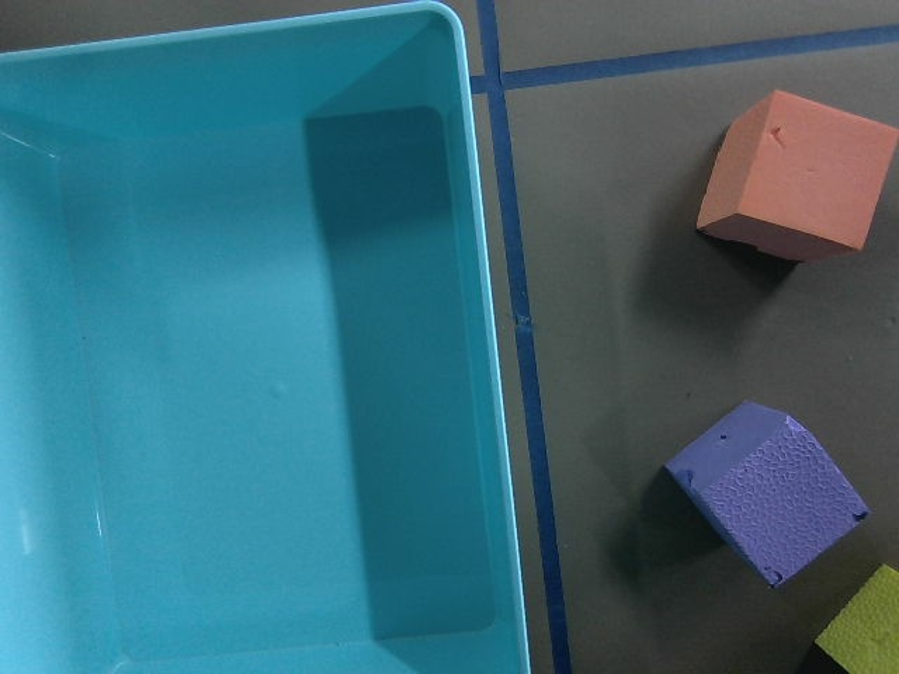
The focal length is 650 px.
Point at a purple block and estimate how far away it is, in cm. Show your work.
Location: (764, 492)
Opposite edges: (717, 531), (821, 445)
Apparent span = √((821 - 717)² + (531 - 445)²) = 135 px
Physical span ≈ 6.5 cm
Distance from the camera = focal length · physical span / apparent span = 650 · 6.5 / 135 = 31.3 cm
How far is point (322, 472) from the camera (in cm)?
37.4
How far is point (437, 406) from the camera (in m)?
0.372
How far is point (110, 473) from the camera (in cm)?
37.6
